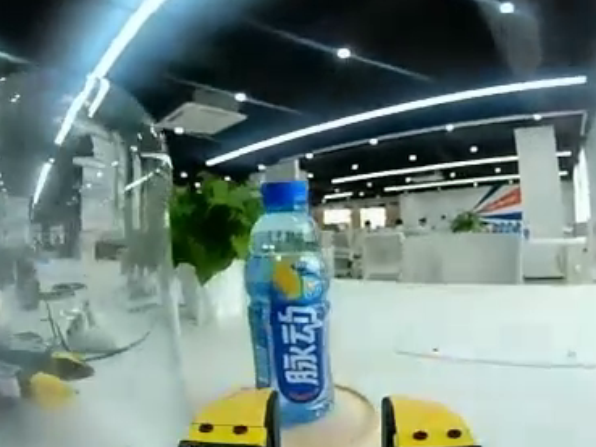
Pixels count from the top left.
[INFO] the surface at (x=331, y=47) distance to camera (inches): 120
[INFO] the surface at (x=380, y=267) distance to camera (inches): 119
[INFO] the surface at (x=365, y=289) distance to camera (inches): 40
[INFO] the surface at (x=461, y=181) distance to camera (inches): 184
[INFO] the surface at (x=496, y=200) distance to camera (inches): 174
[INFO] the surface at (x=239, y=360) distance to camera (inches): 19
